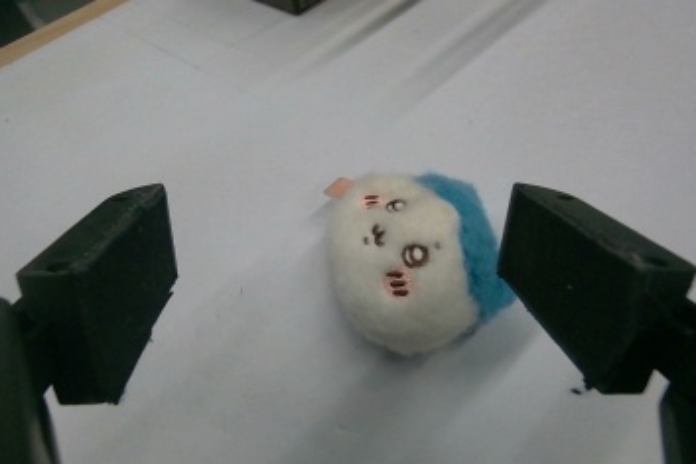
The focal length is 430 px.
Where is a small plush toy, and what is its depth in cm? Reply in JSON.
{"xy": [420, 289], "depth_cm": 12.2}
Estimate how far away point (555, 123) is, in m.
0.188
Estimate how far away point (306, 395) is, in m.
0.140
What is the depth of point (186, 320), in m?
0.164
